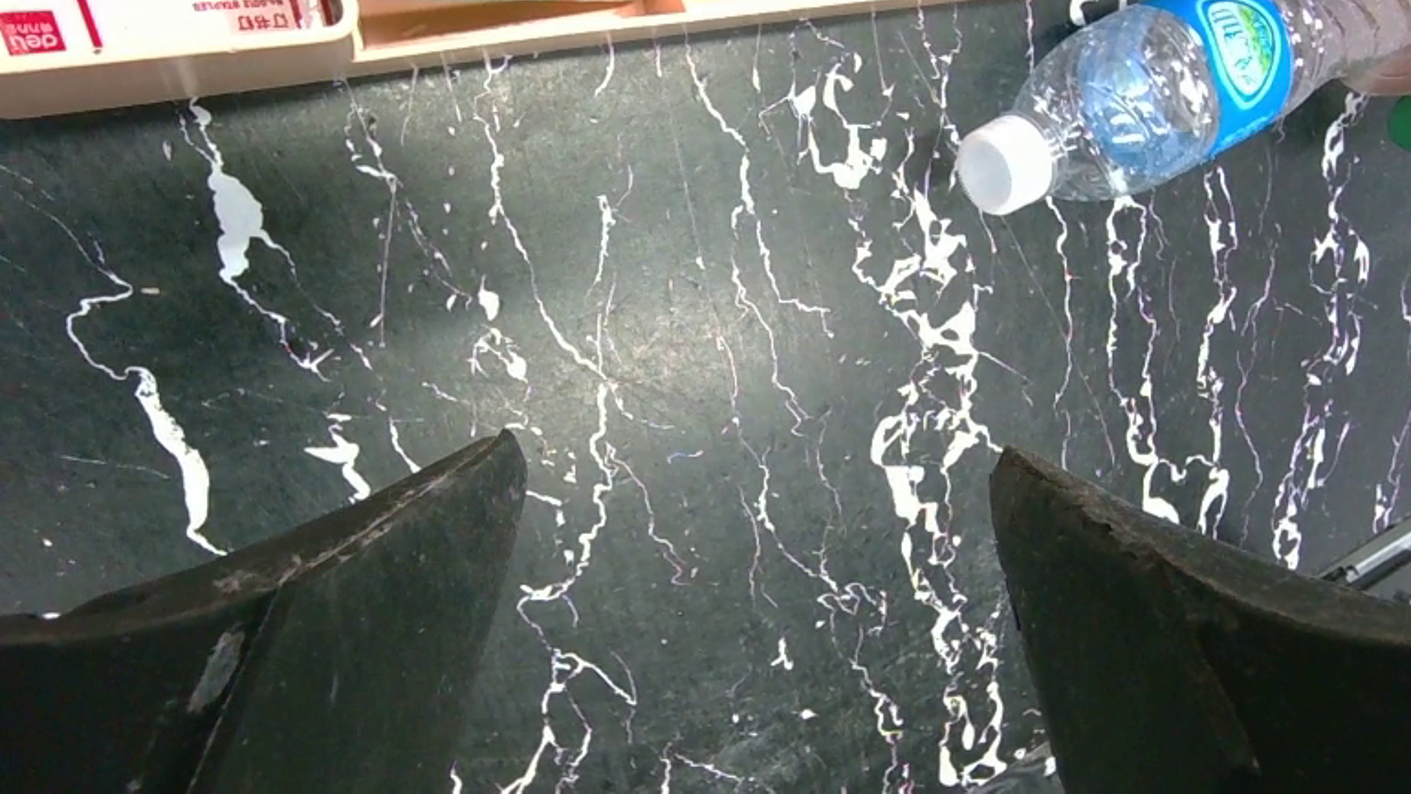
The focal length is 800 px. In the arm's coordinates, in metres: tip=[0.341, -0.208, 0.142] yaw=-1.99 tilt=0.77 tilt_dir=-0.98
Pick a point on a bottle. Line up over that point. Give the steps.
Bottle: at (1190, 68)
Where the gripper would land: (585, 339)
Gap right in the picture: about 0.193 m
Gap up in the picture: about 0.086 m
Picture right, in the arm's axes = (cos(yaw), sin(yaw)) = (cos(-1.99), sin(-1.99)) = (-0.407, -0.913)
Picture up, in the arm's axes = (-sin(yaw), cos(yaw)) = (0.913, -0.407)
Move = gap right * picture right + gap up * picture up = 0.193 * (-0.407, -0.913) + 0.086 * (0.913, -0.407) = (0.000, -0.211) m
New position = tip + move = (0.341, -0.208) + (0.000, -0.211) = (0.341, -0.419) m
Distance to move = sqrt(0.000^2 + (-0.211)^2) = 0.211 m
Lined up to begin with (within 0.02 m)? 0.211 >= 0.02, so no
